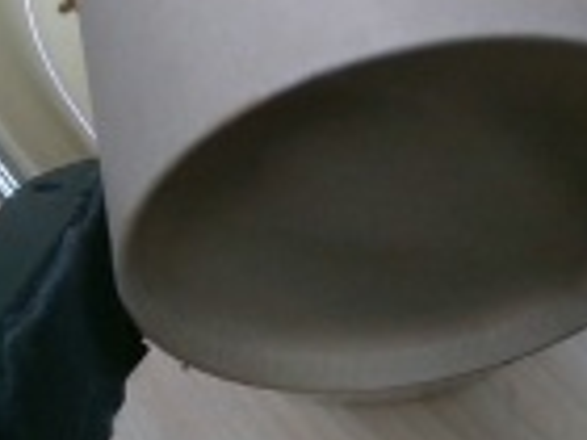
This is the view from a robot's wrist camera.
Of the spot at (354, 437) and the spot at (442, 14), the more remote from the camera is the spot at (354, 437).
Measured point to point, the spot at (73, 396) and the spot at (530, 421) are 17.2 centimeters apart.
Looking at the spot at (530, 421) and the spot at (6, 90), the one further back is the spot at (530, 421).
The range from the camera to the spot at (73, 396) is 8.0 centimeters.
The depth at the spot at (169, 123) is 7.1 centimeters.
Measured in 3D, the distance from the spot at (90, 312) to the spot at (442, 14) is 4.2 centimeters.
Seen from the camera, the spot at (90, 312) lies at a depth of 8.4 centimeters.
The real-world distance between the spot at (6, 90) and the spot at (354, 437) is approximately 13.5 centimeters.
